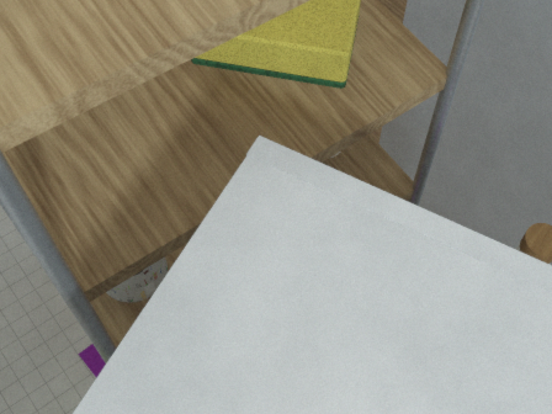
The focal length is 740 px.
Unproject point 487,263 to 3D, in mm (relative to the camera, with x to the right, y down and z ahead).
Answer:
(106, 28, 362)

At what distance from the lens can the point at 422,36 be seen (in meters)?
1.12

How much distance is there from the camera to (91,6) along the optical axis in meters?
0.33

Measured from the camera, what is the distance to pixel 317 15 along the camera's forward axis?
1.615ft

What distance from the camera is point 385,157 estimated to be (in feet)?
2.19

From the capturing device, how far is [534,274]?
1.176 feet

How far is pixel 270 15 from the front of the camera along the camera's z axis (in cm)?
34.4

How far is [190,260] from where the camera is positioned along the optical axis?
0.36 m

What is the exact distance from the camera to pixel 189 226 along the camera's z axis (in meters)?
0.46

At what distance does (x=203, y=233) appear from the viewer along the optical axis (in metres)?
0.37
